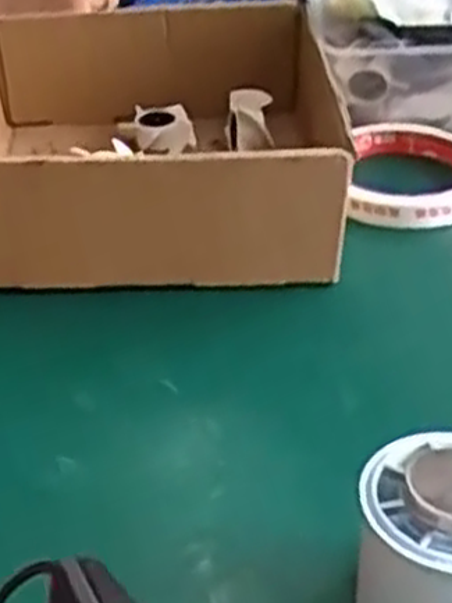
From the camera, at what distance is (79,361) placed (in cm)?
44.2

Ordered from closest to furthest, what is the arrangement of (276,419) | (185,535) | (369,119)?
1. (185,535)
2. (276,419)
3. (369,119)

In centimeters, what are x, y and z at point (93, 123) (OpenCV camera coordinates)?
(-8.5, -11.4, 63.6)

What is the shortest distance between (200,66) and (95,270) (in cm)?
20.2

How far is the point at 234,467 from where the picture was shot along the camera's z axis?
38.6 cm

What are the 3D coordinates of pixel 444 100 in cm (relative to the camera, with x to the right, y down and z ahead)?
(12.5, -11.6, 59.2)

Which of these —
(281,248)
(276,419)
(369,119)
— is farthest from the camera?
(369,119)

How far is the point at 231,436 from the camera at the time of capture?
40.0 cm

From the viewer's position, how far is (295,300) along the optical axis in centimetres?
47.6

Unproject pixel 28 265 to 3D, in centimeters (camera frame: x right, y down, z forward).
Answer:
(-9.4, -1.7, 46.9)

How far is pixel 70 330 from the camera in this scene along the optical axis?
46.1 cm

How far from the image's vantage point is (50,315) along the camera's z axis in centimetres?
47.1

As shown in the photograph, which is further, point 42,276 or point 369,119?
point 369,119

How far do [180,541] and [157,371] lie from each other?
99 millimetres

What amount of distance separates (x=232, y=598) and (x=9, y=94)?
1.224 ft

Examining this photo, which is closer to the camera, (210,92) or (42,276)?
(42,276)

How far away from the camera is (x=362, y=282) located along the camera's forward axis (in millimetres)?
489

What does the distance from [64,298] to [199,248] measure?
71mm

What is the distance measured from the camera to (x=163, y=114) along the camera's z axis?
0.58 m

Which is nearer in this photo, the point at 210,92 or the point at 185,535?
the point at 185,535

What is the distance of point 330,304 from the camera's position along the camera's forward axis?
47.5 cm

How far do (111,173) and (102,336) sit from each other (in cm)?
7.6
